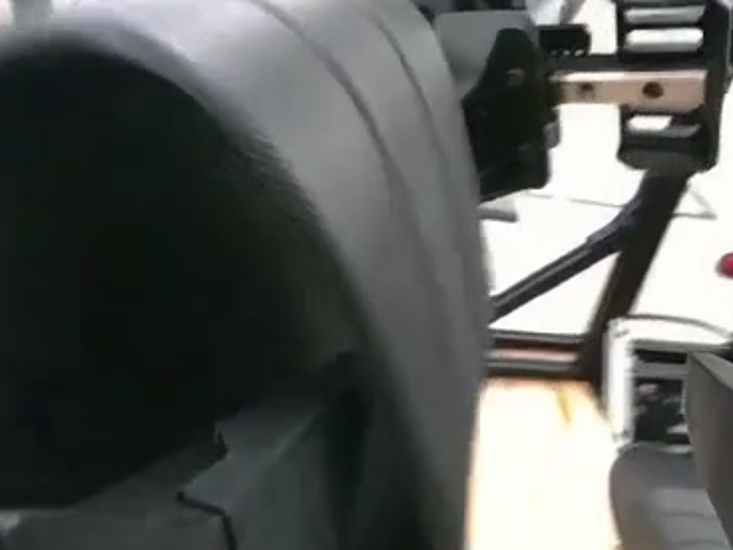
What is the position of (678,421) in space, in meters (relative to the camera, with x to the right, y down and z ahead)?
(0.406, 0.192, 0.792)

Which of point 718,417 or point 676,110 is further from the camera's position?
point 676,110

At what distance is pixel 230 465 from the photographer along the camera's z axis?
0.070m

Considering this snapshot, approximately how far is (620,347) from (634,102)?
612mm

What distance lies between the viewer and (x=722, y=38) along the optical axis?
0.574 feet

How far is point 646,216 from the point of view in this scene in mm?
645

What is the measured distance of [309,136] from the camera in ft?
0.264

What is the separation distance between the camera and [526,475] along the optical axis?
0.664 meters

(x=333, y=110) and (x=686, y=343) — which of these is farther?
(x=686, y=343)

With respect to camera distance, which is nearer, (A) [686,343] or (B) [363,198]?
(B) [363,198]

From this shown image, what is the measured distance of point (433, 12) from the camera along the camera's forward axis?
0.655ft

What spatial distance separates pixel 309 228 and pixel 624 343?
29.22 inches

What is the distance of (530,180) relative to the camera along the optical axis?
18.7 centimetres

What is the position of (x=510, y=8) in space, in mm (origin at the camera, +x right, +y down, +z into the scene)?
(45, -83, 195)

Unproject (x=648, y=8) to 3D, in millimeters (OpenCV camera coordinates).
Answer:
(83, -79, 179)

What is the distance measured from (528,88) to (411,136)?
0.090 m

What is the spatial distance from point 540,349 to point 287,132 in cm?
78.8

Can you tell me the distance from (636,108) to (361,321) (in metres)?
0.153

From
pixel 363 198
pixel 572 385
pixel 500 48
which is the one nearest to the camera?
pixel 363 198

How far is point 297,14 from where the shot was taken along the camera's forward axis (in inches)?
3.61

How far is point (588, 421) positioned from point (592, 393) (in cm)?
5.0

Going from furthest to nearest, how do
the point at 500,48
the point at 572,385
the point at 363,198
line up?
the point at 572,385
the point at 500,48
the point at 363,198

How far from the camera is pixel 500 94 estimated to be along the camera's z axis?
6.99 inches
